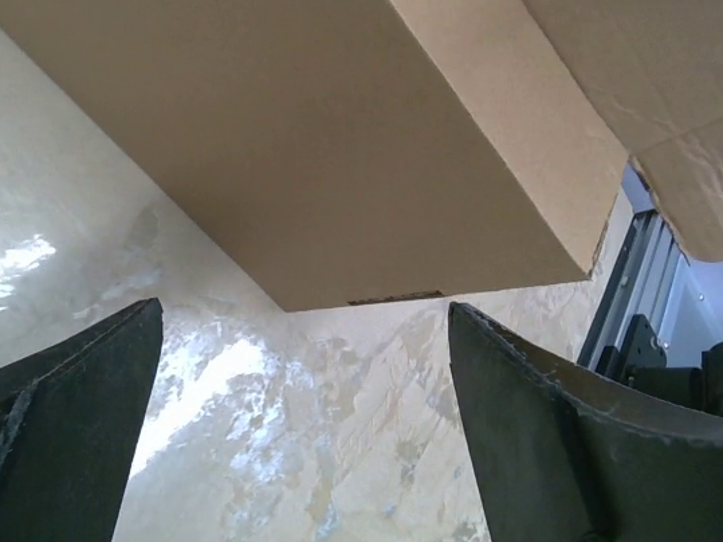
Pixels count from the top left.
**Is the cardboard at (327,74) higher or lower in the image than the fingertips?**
higher

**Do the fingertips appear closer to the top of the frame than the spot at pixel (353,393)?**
yes

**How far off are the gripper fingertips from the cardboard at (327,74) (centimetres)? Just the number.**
7.2

